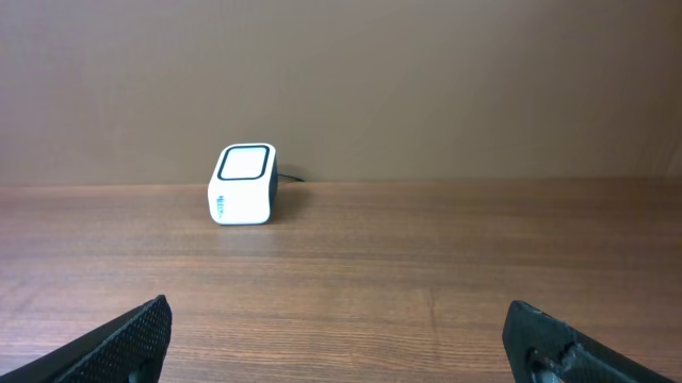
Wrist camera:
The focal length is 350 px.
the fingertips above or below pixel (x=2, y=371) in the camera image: above
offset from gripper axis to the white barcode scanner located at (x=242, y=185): 13.9 cm left, 12.7 cm down
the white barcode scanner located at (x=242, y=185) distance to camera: 49.3 cm
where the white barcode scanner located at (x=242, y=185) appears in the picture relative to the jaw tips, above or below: above
